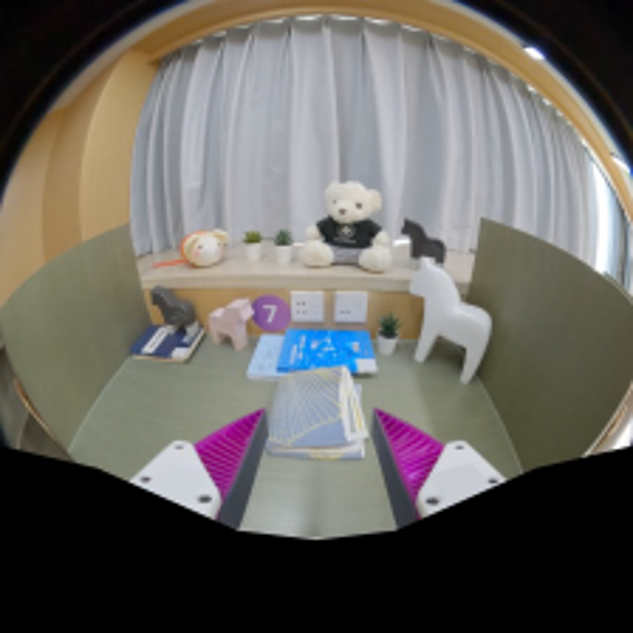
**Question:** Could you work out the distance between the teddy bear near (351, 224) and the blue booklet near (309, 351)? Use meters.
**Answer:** 0.362 meters.

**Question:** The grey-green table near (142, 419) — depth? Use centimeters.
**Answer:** 42.4 centimeters.

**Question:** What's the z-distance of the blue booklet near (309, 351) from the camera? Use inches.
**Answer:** 24.7 inches.

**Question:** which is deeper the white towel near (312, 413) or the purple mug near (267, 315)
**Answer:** The purple mug.

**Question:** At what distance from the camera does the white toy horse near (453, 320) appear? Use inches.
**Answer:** 20.2 inches.

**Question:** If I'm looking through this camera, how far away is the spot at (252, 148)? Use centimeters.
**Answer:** 89.5 centimeters.

